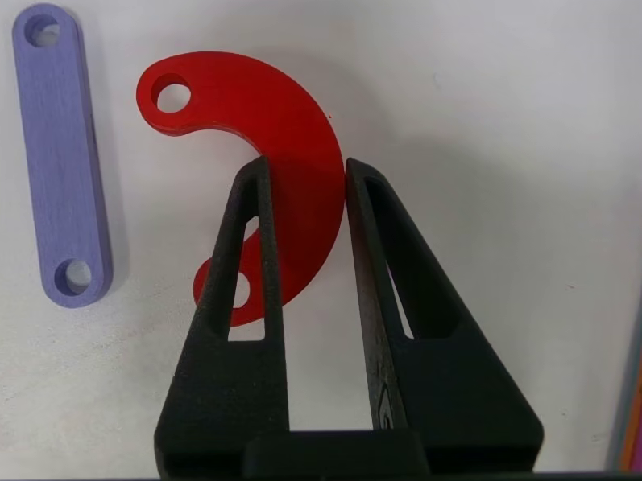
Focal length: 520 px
approx. length of the short purple plastic strip	8.7 cm.
estimated width of the short purple plastic strip	2.0 cm.
